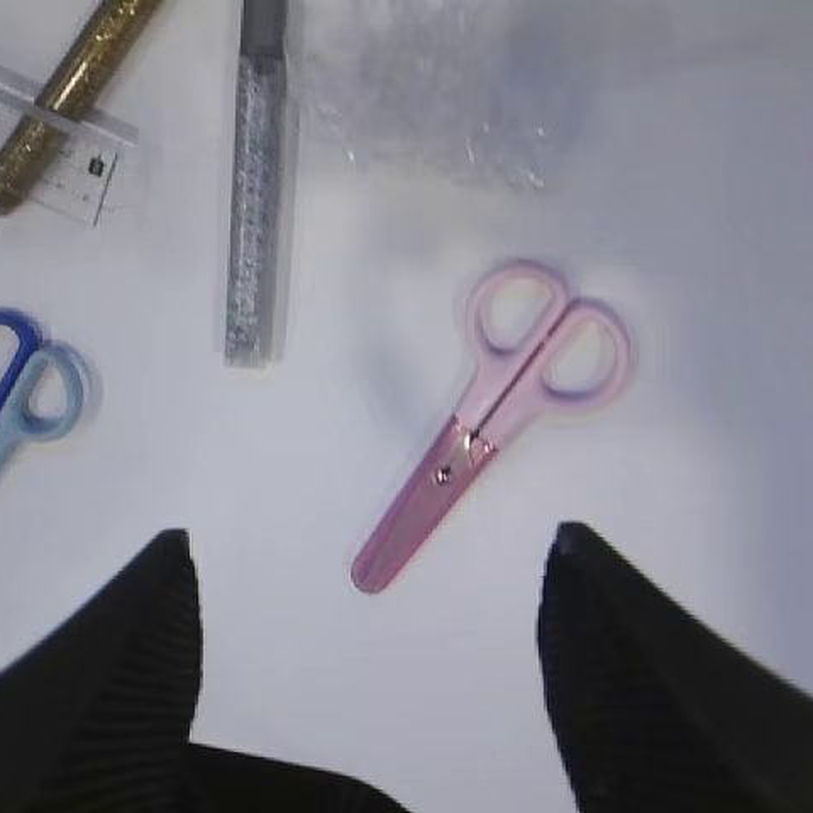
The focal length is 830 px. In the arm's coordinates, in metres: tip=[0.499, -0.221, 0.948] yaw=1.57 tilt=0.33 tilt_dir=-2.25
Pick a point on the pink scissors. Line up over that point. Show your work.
Pink scissors: at (492, 419)
Going straight down, the gripper lands at: (477, 353)
Offset right in the picture ≈ 0.005 m
Offset up in the picture ≈ -0.020 m
Picture right, in the arm's axes = (cos(yaw), sin(yaw)) = (cos(1.57), sin(1.57)) = (0.001, 1.000)
Picture up, in the arm's axes = (-sin(yaw), cos(yaw)) = (-1.000, 0.001)
Move = offset right × picture right + offset up × picture up = 0.005 × (0.001, 1.000) + (-0.020) × (-1.000, 0.001) = (0.020, 0.005) m
Goal = tip + move = (0.499, -0.221) + (0.020, 0.005) = (0.519, -0.216) m
Distance to move = √(0.020² + 0.005²) = 0.021 m
Lined up already (within 0.02 m)? 0.021 ≥ 0.02, so no
